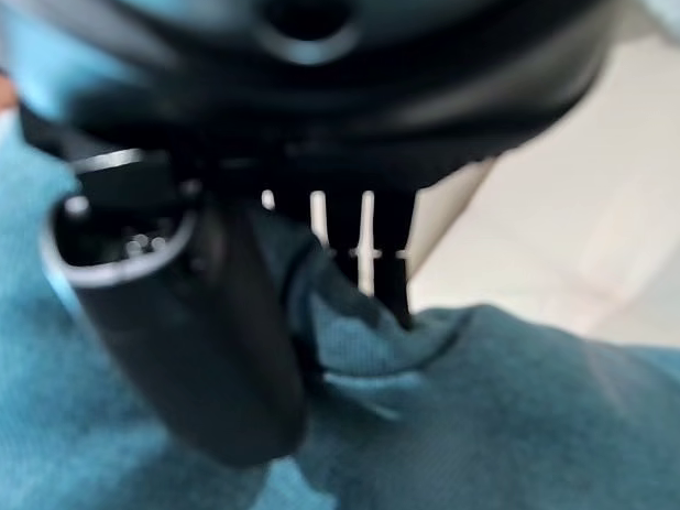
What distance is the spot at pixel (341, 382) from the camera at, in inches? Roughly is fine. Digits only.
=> 4
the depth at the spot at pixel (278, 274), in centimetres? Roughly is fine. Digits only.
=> 9
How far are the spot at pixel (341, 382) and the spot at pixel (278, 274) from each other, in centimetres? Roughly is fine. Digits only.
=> 4
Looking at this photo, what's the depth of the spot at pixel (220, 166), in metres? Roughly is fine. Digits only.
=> 0.06
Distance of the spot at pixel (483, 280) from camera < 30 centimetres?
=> No.
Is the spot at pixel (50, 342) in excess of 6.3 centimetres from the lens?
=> Yes.
